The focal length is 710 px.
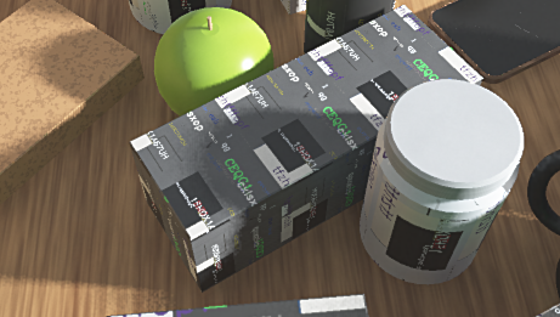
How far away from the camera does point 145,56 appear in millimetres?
528

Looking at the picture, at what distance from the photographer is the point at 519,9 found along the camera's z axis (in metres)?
0.543

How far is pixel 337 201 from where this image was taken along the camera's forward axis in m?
0.439

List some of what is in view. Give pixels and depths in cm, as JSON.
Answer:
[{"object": "box", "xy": [16, 97], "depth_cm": 47.2}]

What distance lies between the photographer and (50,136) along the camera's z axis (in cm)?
46.1

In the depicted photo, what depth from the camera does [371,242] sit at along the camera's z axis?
1.386 ft

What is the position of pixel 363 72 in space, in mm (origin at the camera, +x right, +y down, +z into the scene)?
(50, -52, 427)

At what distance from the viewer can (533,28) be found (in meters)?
0.533

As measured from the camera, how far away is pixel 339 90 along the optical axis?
1.377ft

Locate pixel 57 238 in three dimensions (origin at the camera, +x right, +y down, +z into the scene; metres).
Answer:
(-0.141, 0.051, 0.445)

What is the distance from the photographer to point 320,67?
42.9 centimetres
